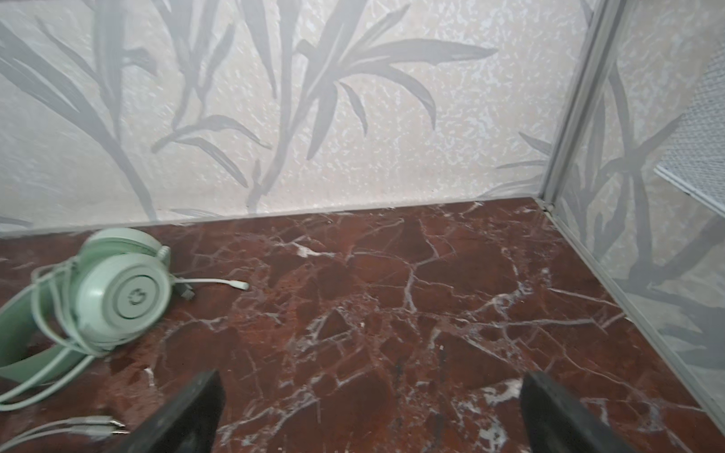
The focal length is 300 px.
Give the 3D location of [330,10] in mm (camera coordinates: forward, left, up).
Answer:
(434, 47, 299)

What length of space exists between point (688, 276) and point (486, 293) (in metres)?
0.241

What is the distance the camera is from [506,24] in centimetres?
45.1

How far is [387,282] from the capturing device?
455 mm

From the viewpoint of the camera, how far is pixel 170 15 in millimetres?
432

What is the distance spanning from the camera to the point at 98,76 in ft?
1.565

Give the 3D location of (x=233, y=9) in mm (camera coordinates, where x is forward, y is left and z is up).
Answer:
(431, 187, 297)

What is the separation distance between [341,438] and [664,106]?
54.2cm

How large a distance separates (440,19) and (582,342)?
45.6cm

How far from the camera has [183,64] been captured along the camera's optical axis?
1.549 ft

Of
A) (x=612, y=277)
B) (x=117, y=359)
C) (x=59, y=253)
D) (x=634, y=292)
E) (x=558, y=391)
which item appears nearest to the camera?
(x=558, y=391)

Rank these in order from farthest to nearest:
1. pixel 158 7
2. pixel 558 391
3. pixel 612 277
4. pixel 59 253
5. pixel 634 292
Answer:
1. pixel 59 253
2. pixel 612 277
3. pixel 634 292
4. pixel 158 7
5. pixel 558 391

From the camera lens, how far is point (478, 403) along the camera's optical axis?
1.075ft

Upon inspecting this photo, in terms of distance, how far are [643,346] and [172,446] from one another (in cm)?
48.1

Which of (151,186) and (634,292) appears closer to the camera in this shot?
(634,292)

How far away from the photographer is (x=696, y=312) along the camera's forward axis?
0.369m

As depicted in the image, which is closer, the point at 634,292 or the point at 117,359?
the point at 117,359

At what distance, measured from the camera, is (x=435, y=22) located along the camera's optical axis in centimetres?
44.7

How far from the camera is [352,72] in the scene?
0.487 meters

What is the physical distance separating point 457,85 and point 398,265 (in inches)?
11.85

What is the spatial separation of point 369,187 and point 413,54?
240 mm

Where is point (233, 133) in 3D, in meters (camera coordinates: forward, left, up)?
(0.540, 0.230, 0.157)

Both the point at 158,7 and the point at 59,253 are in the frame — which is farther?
the point at 59,253
